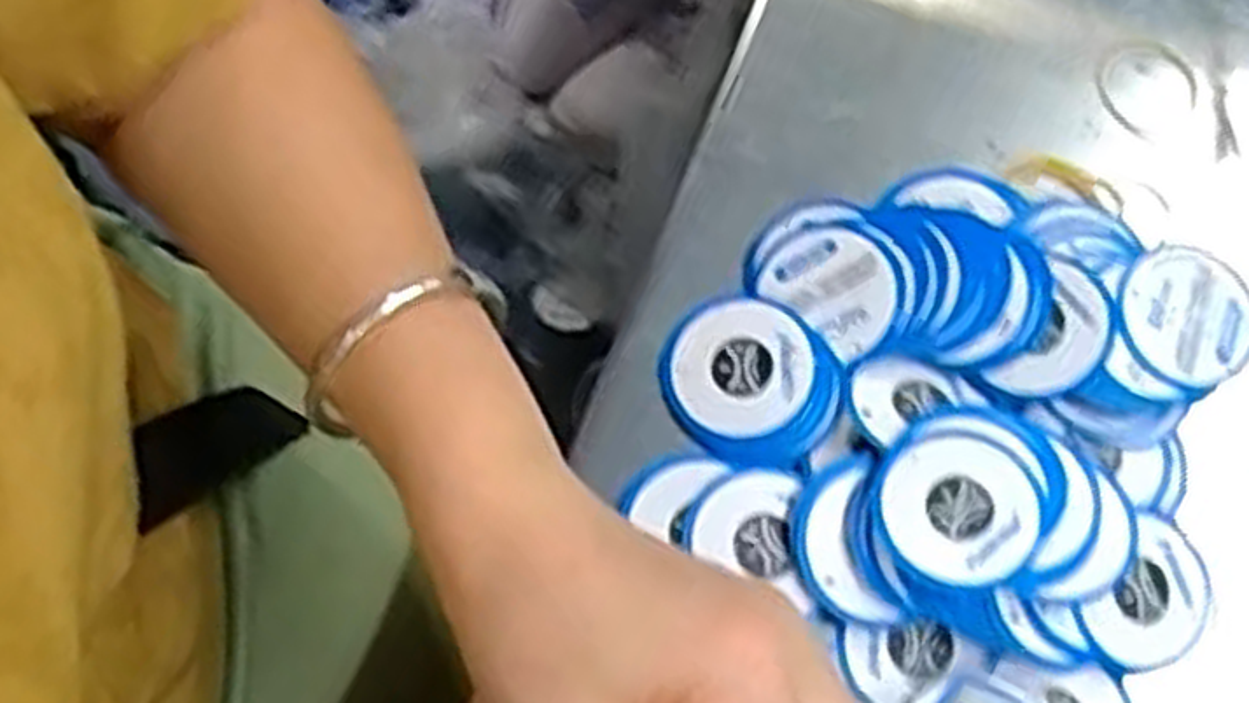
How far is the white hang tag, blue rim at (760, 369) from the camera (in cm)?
42.2
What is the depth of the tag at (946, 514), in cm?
38.8
